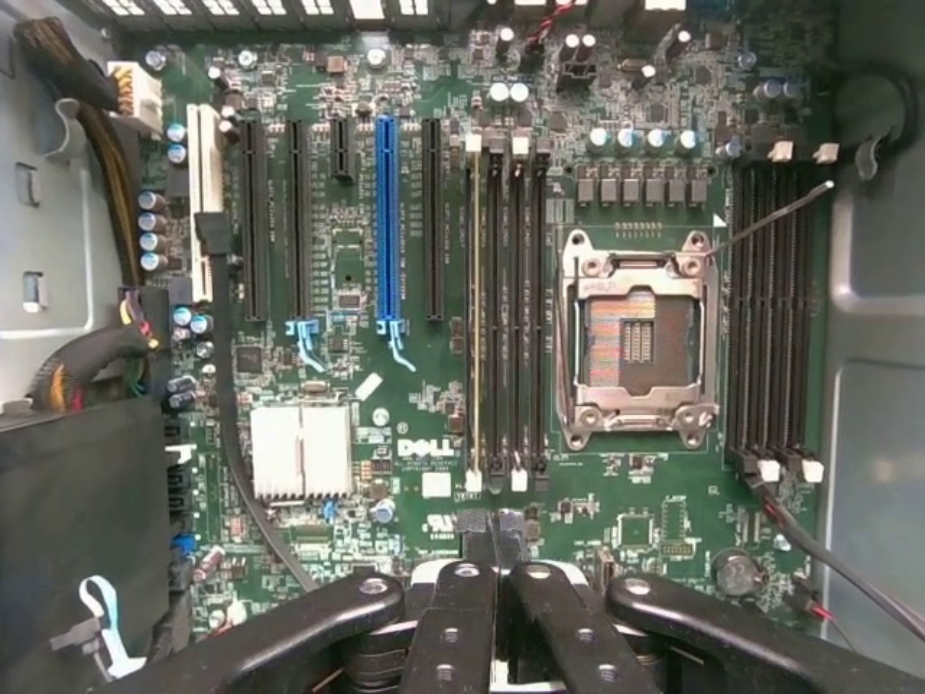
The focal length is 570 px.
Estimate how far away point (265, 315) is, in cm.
26.0
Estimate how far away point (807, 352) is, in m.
0.268
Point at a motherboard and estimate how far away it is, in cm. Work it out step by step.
Pixel: (499, 310)
Edges: (174, 324), (824, 308)
Size in pixels = √((824 - 174)² + (324 - 308)²) = 650 px
Real size ≈ 30.7 cm
Distance = focal length · real size / size in pixels = 570 · 30.7 / 650 = 26.9 cm
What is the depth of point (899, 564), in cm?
23.1
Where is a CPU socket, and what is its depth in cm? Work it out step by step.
Pixel: (638, 311)
Edges: (635, 430), (638, 251)
Size in pixels = √((638 - 635)² + (430 - 251)²) = 179 px
Real size ≈ 8.4 cm
Distance = focal length · real size / size in pixels = 570 · 8.4 / 179 = 26.7 cm
